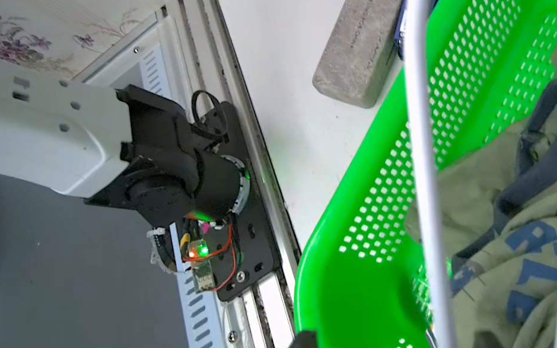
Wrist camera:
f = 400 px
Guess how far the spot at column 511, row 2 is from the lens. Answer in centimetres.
about 28.7 cm
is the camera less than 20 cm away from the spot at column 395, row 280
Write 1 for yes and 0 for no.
0
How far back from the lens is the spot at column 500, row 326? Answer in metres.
about 0.189 m
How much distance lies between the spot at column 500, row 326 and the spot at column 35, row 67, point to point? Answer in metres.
about 0.697 m
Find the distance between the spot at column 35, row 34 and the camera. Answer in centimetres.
about 63.5 cm
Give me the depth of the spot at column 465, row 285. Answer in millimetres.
about 199 mm
